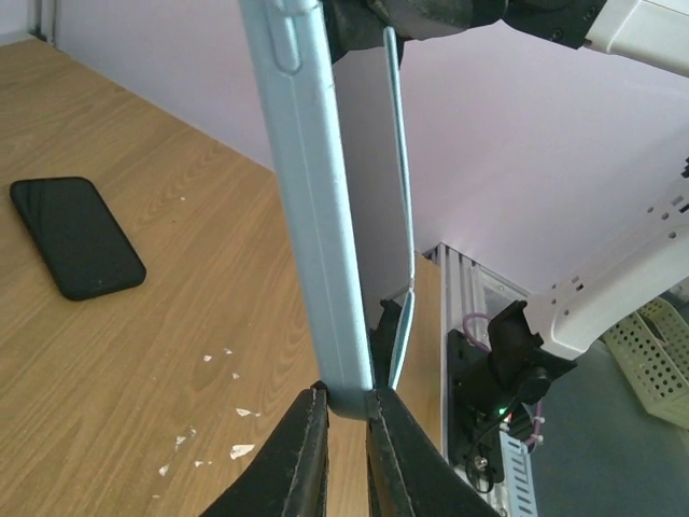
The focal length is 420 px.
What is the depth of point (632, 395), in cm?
74.3
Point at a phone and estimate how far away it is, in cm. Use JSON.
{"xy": [92, 259], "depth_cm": 39.9}
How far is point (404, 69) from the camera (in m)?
0.599
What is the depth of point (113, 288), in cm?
39.4
